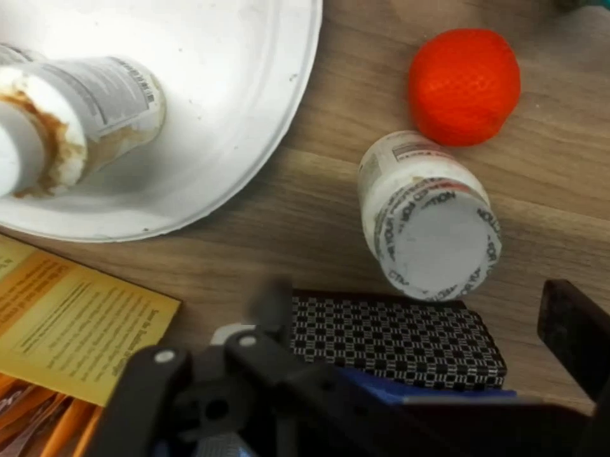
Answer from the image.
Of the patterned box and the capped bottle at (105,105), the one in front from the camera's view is the capped bottle.
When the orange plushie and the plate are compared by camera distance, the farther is the plate.
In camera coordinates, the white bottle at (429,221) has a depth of 5 inches.
